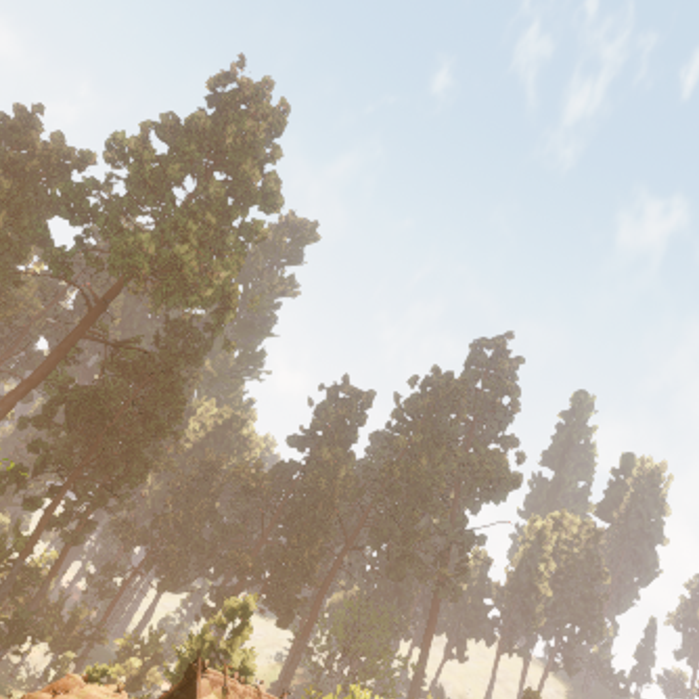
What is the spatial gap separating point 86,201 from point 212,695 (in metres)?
41.3

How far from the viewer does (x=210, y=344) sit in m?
66.5

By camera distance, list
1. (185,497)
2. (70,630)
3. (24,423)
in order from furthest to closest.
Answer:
(185,497) → (70,630) → (24,423)

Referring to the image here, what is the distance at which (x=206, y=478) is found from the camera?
7422 centimetres

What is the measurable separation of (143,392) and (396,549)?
103ft

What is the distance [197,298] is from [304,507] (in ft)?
87.4

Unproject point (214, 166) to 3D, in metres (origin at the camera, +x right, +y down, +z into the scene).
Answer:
(-12.67, -18.33, 66.91)

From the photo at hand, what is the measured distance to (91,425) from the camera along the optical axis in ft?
207

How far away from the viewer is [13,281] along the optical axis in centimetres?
6096

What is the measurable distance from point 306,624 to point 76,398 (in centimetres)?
3250

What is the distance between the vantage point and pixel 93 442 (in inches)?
2452

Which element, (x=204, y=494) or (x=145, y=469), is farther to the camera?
(x=204, y=494)

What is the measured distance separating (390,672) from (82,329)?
1757 inches

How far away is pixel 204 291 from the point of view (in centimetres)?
5772

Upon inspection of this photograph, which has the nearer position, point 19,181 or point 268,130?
point 19,181

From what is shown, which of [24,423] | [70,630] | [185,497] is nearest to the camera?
[24,423]

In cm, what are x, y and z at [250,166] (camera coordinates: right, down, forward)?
(-886, -1755, 6362)

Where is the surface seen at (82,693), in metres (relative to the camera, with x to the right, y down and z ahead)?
(-8.42, 11.08, 25.07)

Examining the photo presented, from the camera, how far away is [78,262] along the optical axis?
8369 cm

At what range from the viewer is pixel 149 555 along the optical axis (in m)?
75.2

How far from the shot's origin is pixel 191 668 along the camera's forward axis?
1242 inches

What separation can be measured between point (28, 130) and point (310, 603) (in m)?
55.5

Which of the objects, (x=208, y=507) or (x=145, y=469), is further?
(x=208, y=507)
